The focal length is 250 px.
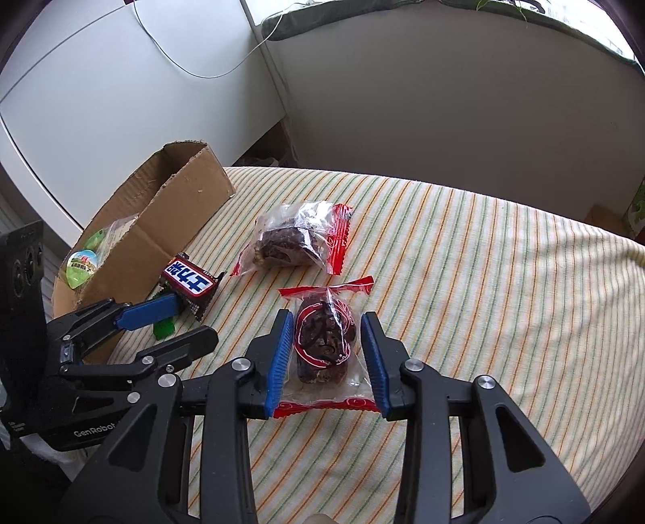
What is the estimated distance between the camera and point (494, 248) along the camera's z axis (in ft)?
0.462

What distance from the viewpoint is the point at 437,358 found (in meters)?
0.117

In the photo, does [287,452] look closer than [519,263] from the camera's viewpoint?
Yes

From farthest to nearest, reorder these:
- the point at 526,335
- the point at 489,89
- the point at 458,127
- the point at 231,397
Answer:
1. the point at 458,127
2. the point at 489,89
3. the point at 526,335
4. the point at 231,397

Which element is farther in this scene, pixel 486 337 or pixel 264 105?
pixel 264 105

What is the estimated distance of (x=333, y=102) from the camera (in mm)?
583

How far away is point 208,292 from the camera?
0.168m

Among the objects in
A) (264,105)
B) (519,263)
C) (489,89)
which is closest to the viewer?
(519,263)

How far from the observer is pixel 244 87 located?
0.521m

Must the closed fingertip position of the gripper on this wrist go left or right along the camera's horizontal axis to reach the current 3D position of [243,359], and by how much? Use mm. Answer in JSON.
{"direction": "left", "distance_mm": 30}

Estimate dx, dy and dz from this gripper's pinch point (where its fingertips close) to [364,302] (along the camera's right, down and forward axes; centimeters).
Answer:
(2.2, -0.9, 1.1)

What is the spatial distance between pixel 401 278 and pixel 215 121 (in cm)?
57.1

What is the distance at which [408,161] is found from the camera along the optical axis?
0.631m

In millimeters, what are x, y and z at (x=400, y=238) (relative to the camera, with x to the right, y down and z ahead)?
(53, -12, 168)

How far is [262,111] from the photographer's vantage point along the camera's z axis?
60.8cm

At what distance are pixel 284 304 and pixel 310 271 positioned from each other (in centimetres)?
2.9

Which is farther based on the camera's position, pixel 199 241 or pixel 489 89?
pixel 489 89

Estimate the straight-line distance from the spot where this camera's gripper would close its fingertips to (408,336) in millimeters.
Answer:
48

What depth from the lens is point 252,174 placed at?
265mm

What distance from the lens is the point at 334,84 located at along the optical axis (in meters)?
0.532

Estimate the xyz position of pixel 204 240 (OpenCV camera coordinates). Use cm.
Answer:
(-11.6, -1.4, 22.3)

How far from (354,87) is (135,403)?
0.672m

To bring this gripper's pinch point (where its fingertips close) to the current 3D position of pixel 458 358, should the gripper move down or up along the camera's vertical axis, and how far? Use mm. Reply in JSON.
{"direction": "down", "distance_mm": 21}

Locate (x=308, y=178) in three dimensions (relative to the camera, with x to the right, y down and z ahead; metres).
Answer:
(-0.014, -0.073, 0.232)

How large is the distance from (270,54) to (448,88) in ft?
1.557

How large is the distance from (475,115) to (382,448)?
24.24 inches

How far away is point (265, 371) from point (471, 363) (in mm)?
108
